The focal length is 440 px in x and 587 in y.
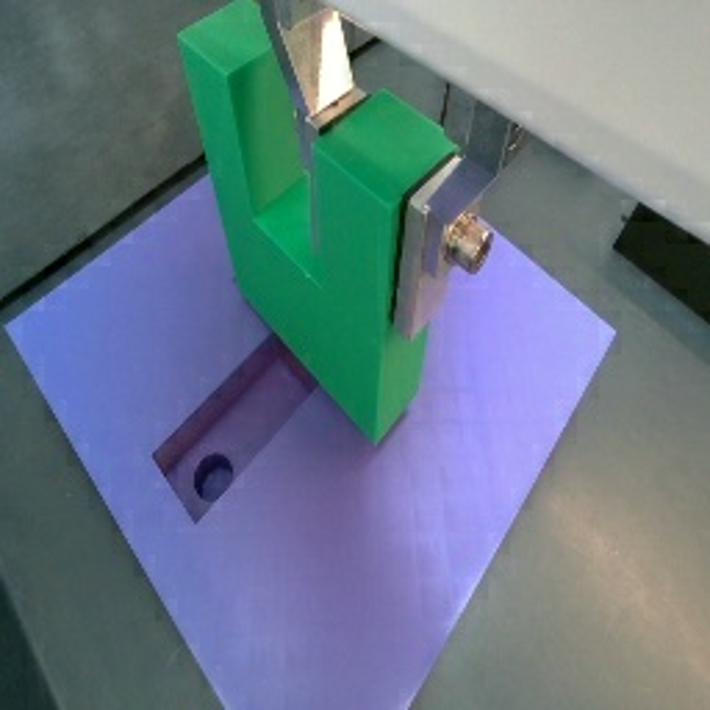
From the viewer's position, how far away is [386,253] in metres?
0.12

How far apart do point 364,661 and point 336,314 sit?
10.0 cm

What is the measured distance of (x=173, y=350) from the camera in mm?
219

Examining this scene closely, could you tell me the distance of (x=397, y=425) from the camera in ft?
0.68

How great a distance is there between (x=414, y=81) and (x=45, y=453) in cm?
38.2

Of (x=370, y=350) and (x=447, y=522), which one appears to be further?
(x=447, y=522)

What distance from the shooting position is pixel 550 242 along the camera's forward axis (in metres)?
0.34

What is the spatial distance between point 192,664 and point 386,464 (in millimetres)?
120

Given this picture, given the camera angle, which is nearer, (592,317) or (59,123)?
(592,317)

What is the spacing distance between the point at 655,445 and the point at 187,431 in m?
0.28

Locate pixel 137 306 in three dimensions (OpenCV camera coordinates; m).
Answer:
(-0.110, -0.020, 0.228)

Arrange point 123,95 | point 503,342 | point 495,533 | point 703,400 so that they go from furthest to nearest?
point 123,95 → point 703,400 → point 503,342 → point 495,533

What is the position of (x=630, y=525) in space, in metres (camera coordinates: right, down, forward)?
(0.163, 0.072, 0.247)

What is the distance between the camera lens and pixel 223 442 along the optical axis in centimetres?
22.2

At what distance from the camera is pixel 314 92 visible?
126 millimetres

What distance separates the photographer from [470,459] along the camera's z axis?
0.661ft

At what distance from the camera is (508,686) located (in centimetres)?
21.1

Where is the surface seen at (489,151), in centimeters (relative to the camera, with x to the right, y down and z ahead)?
(3.4, -3.7, 10.4)

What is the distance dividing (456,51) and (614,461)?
0.836ft

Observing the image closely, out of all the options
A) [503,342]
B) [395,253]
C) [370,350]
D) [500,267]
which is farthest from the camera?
[500,267]

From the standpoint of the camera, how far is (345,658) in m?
0.17

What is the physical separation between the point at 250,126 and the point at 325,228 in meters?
0.05

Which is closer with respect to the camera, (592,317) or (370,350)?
(370,350)
